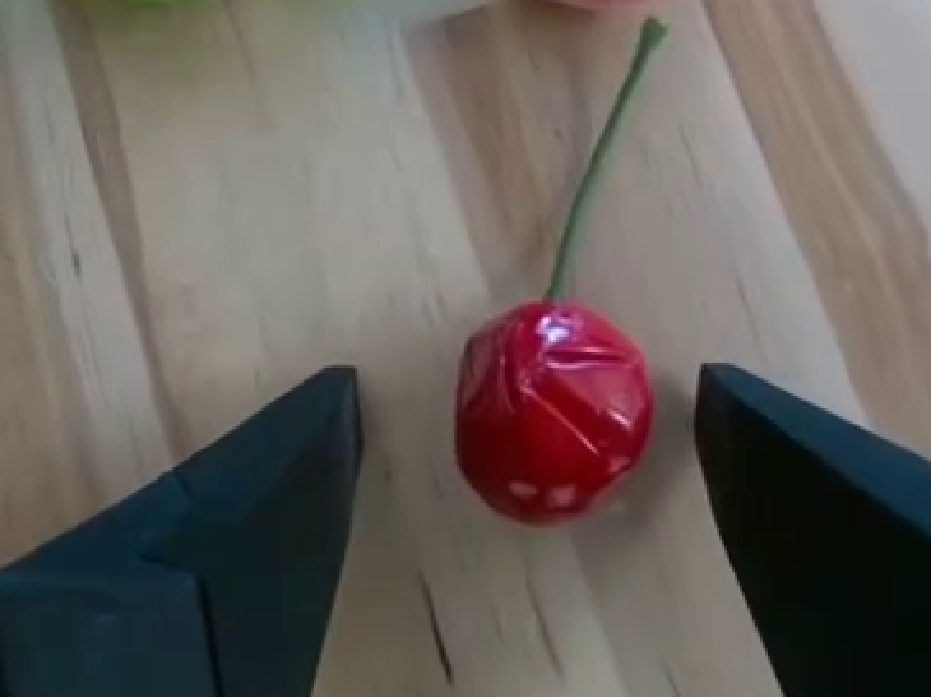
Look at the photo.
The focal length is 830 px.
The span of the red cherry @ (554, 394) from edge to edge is 23 millimetres.
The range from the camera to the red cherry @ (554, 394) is 94 millimetres.
